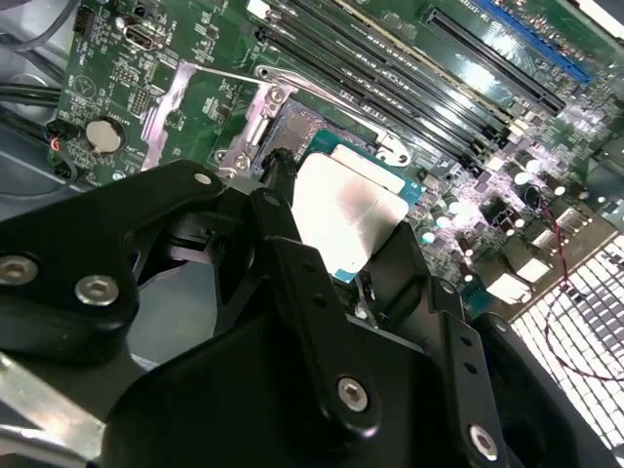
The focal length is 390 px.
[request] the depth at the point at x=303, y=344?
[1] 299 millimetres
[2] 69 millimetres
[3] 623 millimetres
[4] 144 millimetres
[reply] 2
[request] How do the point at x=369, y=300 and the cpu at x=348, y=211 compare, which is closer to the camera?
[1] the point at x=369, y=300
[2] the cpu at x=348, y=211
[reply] 2
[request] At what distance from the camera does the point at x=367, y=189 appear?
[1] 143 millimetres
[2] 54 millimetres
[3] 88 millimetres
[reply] 1
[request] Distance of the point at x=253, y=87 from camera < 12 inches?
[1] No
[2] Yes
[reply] 2
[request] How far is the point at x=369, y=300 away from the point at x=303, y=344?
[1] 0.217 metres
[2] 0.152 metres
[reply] 1
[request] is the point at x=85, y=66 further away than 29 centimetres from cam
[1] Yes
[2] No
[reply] 2
